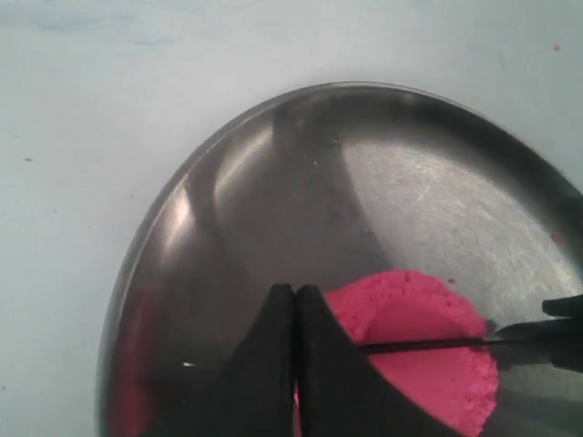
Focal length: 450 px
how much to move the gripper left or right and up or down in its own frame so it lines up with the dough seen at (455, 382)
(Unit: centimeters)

right: 5.2 and down: 3.5

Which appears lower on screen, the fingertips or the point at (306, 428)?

the point at (306, 428)

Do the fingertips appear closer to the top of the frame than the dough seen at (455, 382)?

yes

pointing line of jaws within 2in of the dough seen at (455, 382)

no

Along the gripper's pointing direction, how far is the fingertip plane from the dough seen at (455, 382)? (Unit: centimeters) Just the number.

1.5

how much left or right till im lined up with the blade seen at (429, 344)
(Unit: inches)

right: 1.7

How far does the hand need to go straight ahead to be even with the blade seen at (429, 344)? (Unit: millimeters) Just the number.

21

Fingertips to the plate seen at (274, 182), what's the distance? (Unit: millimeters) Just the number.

82

